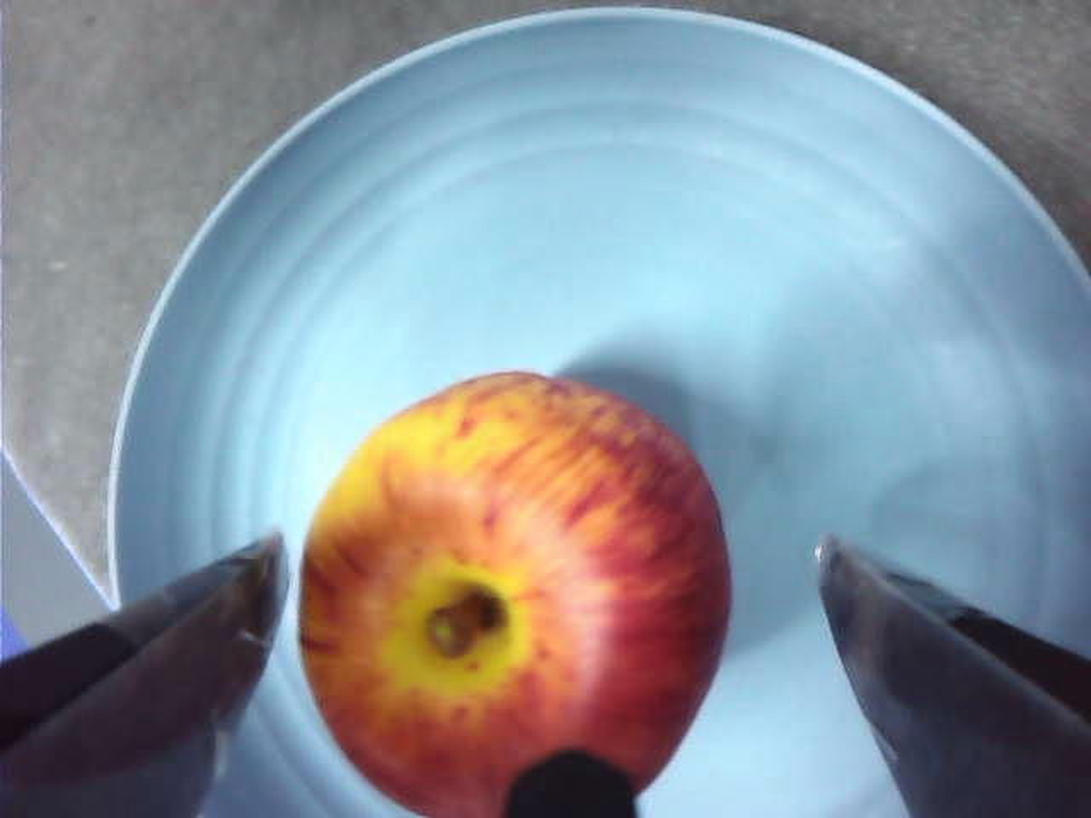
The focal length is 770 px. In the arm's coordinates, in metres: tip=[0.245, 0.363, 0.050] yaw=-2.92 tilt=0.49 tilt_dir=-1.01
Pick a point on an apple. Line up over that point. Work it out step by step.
Apple: at (517, 580)
Spot straight below the gripper: (558, 554)
Gap right in the image ≈ 0.000 m
Gap up in the image ≈ 0.000 m
Image right, in the arm's axes = (cos(yaw), sin(yaw)) = (cos(-2.92), sin(-2.92)) = (-0.976, -0.220)
Image up, in the arm's axes = (-sin(yaw), cos(yaw)) = (0.220, -0.976)
Move = gap right · image right + gap up · image up = 0.000 · (-0.976, -0.220) + 0.000 · (0.220, -0.976) = (0.000, 0.000) m
Target = tip + move = (0.245, 0.363) + (0.000, 0.000) = (0.245, 0.363) m
Length of the move = √(0.000² + 0.000²) = 0.000 m
Lined up to begin with (within 0.02 m)? 0.000 < 0.02, so yes
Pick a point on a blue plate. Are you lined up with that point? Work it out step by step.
Blue plate: at (694, 213)
Spot straight below the gripper: (558, 554)
Gap right in the image ≈ 0.023 m
Gap up in the image ≈ 0.068 m
Image right, in the arm's axes = (cos(yaw), sin(yaw)) = (cos(-2.92), sin(-2.92)) = (-0.976, -0.220)
Image up, in the arm's axes = (-sin(yaw), cos(yaw)) = (0.220, -0.976)
Move = gap right · image right + gap up · image up = 0.023 · (-0.976, -0.220) + 0.068 · (0.220, -0.976) = (-0.007, -0.071) m
Target = tip + move = (0.245, 0.363) + (-0.007, -0.071) = (0.238, 0.292) m
Length of the move = √((-0.007)² + (-0.071)²) = 0.071 m
Lined up (within 0.02 m)? 0.071 ≥ 0.02, so no
